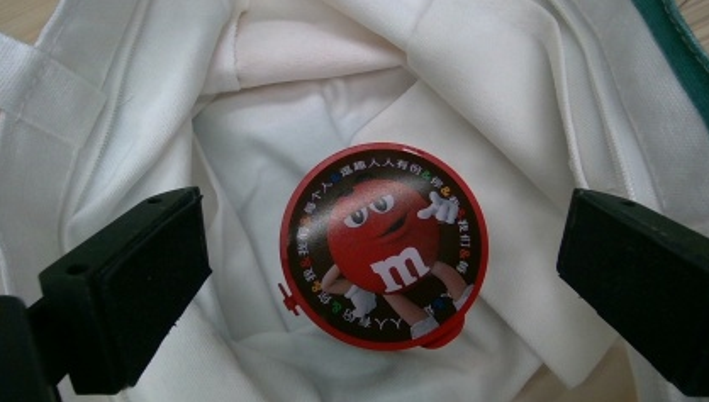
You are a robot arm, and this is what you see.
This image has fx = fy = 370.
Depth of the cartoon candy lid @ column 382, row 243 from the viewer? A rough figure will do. Around 109 millimeters.
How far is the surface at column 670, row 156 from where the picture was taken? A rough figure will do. I'd say 111 millimeters.
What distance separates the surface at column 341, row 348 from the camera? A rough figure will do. Its depth is about 165 millimeters.
